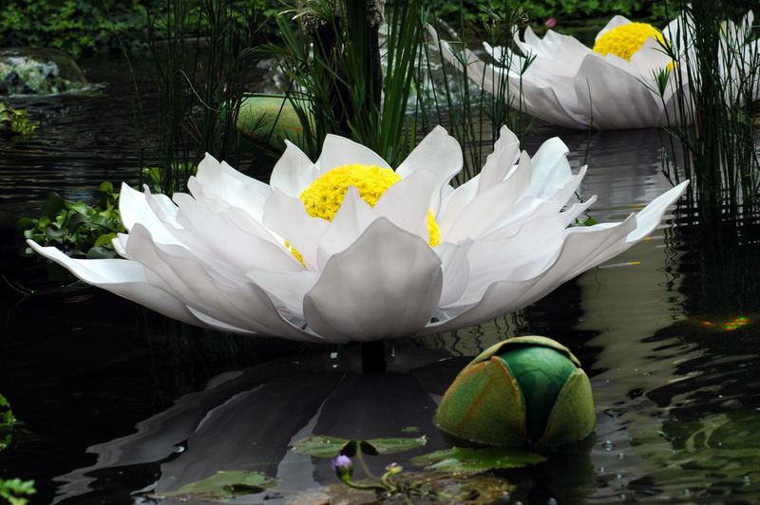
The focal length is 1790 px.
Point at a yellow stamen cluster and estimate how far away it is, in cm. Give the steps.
Pixel: (338, 186)
Edge pixels: (300, 194), (431, 213)
Size in the image = sqrt((431 - 300)^2 + (213 - 194)^2) = 132 px
Actual size ≈ 32.3 cm
Depth = focal length * actual size / size in the image = 1790 * 32.3 / 132 = 438.0 cm
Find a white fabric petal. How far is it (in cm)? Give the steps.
Pixel: (563, 263)
Edge pixels: (425, 333), (687, 183)
Size in the image = sqrt((687 - 425)^2 + (333 - 183)^2) = 302 px
Actual size ≈ 70.4 cm
Depth = focal length * actual size / size in the image = 1790 * 70.4 / 302 = 417.3 cm
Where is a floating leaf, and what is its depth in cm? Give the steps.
Pixel: (477, 459)
Edge pixels: (411, 461), (544, 458)
Size in the image = sqrt((544 - 411)^2 + (461 - 458)^2) = 133 px
Actual size ≈ 27.3 cm
Depth = focal length * actual size / size in the image = 1790 * 27.3 / 133 = 367.4 cm
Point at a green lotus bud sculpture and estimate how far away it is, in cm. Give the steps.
Pixel: (521, 397)
Edge pixels: (439, 406), (589, 389)
Size in the image = sqrt((589 - 439)^2 + (406 - 389)^2) = 151 px
Actual size ≈ 31.8 cm
Depth = focal length * actual size / size in the image = 1790 * 31.8 / 151 = 377.0 cm
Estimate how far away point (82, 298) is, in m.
5.188
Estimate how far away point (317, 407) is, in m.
4.071
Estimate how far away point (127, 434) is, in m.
3.935
